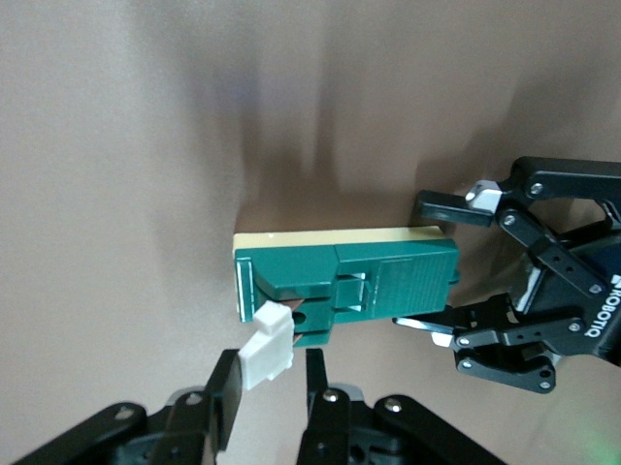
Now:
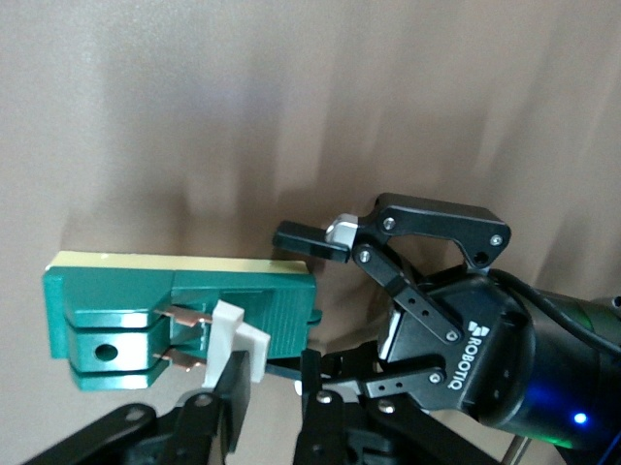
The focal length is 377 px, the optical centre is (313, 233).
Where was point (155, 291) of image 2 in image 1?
[326, 265]
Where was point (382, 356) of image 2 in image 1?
[519, 309]
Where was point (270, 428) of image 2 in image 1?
[399, 371]
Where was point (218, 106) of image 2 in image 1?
[366, 91]
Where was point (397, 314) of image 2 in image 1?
[536, 270]
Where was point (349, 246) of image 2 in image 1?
[492, 211]
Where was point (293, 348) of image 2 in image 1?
[435, 305]
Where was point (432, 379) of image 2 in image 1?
[571, 328]
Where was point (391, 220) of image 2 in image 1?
[539, 185]
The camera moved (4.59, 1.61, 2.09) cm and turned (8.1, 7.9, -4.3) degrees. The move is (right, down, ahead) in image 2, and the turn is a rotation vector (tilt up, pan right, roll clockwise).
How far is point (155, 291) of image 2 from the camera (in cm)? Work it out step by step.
Match in image 1: (326, 265)
Lens distortion: small
With the camera's turn undone = (326, 265) rotated by (-8.1, -7.9, 4.3) degrees = (269, 319)
Disparity in x = 269 − 155 = 114 px
Pixels from centre = 269 − 313 = -44 px
Depth = (focal length × move right − pixels from centre × move ahead) ÷ disparity = (377 × 4.59 − (-44) × 2.09) ÷ 114 = (1730.43 − (-91.96)) ÷ 114 = 1822.39 ÷ 114 = 16.0 cm
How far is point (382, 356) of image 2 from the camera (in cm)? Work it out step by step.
Match in image 1: (519, 309)
Lens distortion: small
With the camera's turn undone = (519, 309) rotated by (-8.1, -7.9, 4.3) degrees = (455, 373)
Disparity in x = 455 − 382 = 73 px
Pixels from centre = 455 − 313 = 142 px
Depth = (focal length × move right − pixels from centre × move ahead) ÷ disparity = (377 × 4.59 − 142 × 2.09) ÷ 73 = (1730.43 − 296.78) ÷ 73 = 1433.65 ÷ 73 = 19.6 cm
